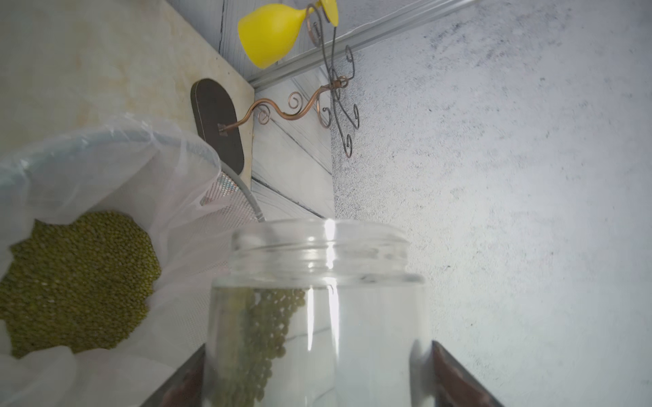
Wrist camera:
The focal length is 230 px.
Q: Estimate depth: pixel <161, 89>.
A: About 0.440 metres
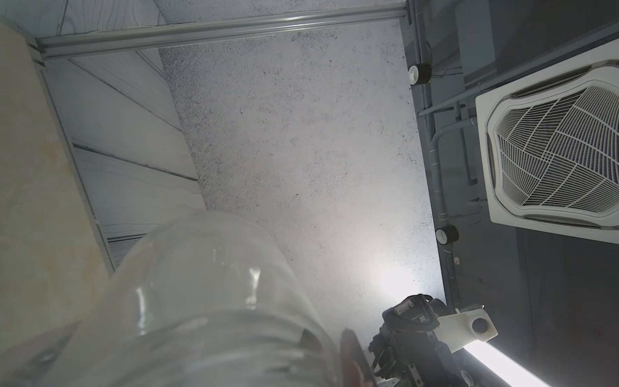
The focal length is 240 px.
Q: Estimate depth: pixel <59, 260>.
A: About 0.437 metres
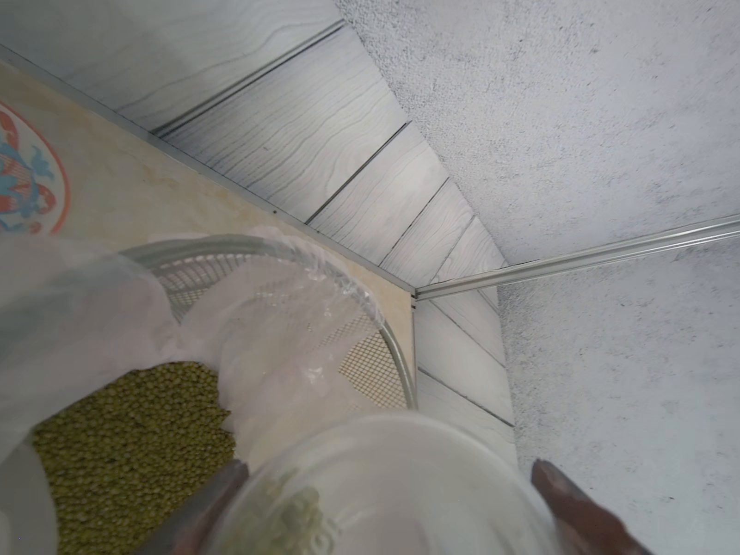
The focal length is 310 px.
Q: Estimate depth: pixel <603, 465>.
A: About 0.568 metres
